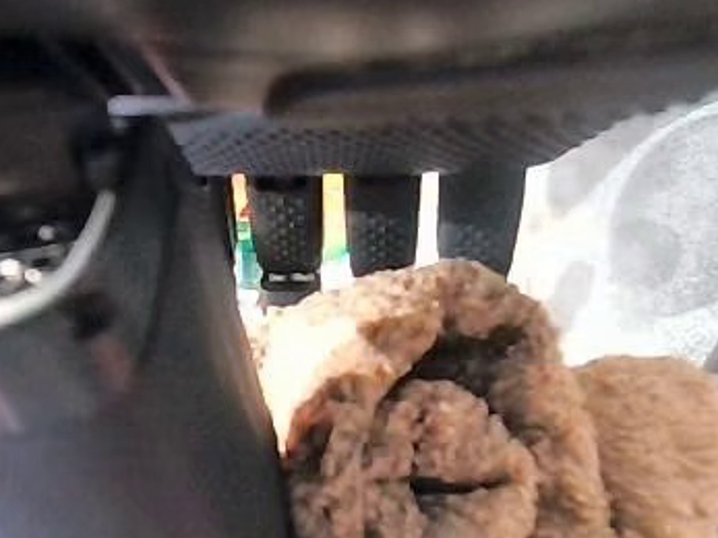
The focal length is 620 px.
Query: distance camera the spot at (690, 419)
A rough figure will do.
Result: 3 in.
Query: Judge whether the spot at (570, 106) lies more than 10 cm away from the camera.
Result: No.
